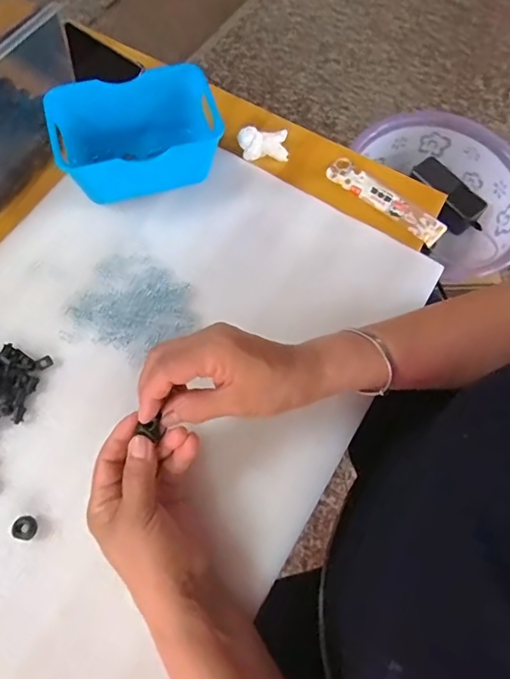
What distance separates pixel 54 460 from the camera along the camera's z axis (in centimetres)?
40.0

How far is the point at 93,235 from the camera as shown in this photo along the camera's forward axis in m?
0.465

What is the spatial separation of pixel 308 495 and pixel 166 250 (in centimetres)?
25.4

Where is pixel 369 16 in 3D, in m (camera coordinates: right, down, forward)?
(0.297, -0.839, 1.240)

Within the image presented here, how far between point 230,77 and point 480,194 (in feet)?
2.307

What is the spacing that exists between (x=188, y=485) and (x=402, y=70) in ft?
4.030

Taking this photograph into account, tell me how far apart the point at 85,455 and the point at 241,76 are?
3.636 ft

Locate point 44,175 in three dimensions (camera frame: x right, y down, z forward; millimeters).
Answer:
(-210, -164, 476)

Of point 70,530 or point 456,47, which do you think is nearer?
point 70,530

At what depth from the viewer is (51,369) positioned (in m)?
0.423

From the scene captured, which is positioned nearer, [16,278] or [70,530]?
[70,530]

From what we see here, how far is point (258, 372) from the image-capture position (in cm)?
33.3

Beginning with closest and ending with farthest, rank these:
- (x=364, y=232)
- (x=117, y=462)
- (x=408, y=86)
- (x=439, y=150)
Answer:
(x=117, y=462)
(x=364, y=232)
(x=439, y=150)
(x=408, y=86)

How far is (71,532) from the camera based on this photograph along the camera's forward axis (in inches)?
15.13

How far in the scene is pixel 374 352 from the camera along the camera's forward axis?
36.4cm

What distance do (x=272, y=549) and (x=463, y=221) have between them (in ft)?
2.131

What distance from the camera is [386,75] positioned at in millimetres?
1207

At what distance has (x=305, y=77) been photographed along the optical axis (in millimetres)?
1200

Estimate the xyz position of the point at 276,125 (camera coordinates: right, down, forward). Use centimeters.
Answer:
(2.4, -24.2, 54.1)

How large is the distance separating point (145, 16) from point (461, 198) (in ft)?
3.537

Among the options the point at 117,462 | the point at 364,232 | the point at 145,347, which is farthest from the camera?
the point at 364,232

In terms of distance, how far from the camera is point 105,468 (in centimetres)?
35.3

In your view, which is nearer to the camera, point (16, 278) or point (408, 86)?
point (16, 278)
